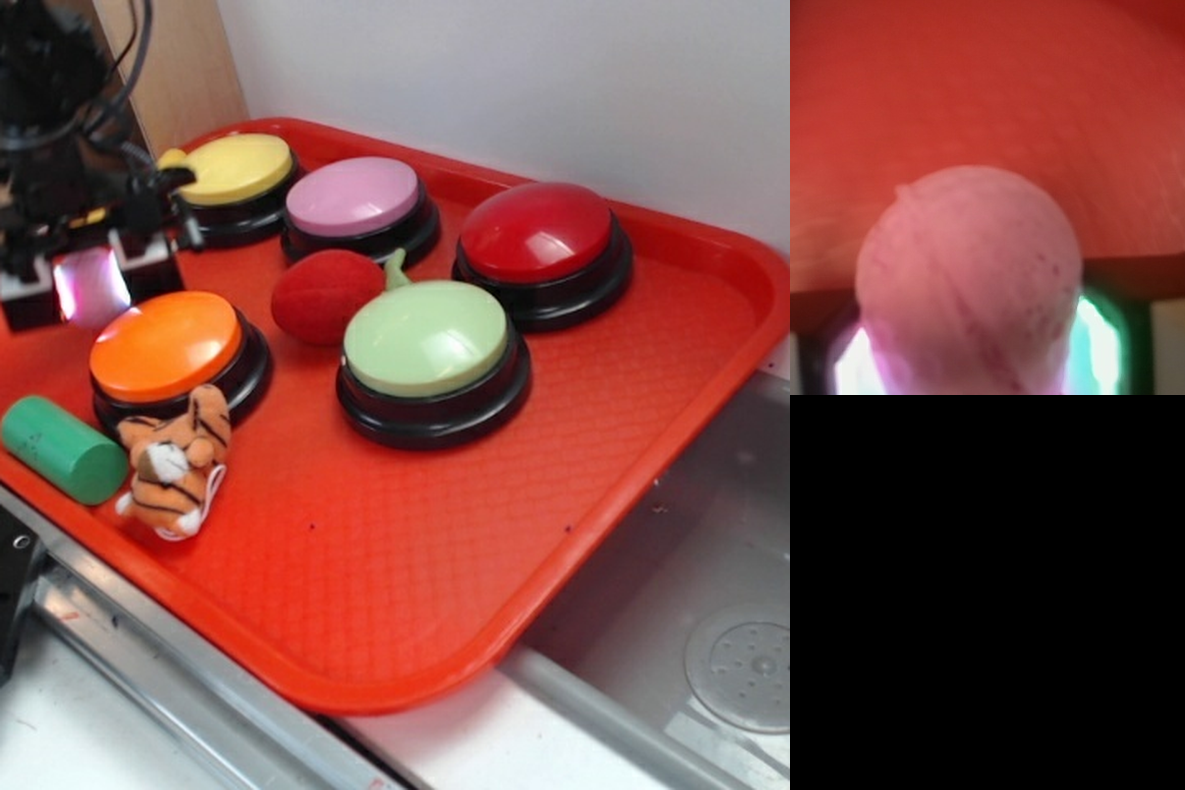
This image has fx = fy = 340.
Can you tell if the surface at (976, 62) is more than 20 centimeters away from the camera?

No

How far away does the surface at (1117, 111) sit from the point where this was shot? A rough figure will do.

10 centimeters

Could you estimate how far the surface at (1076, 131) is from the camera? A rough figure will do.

10 centimeters

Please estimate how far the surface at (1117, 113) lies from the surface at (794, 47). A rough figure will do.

9 centimeters

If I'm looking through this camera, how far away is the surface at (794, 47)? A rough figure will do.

9 centimeters

